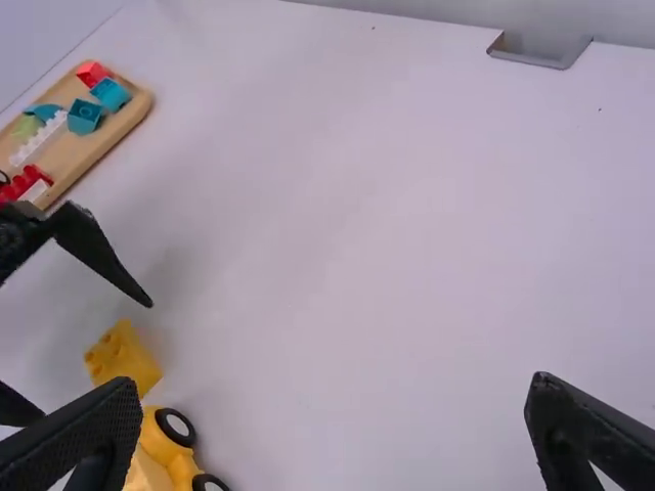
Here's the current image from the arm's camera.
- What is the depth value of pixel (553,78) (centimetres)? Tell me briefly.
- Roughly 27.4 centimeters from the viewpoint.
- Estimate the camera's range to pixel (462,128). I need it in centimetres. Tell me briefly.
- Looks like 28.1 centimeters.
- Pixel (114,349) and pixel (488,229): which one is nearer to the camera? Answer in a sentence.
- Pixel (488,229) is in front.
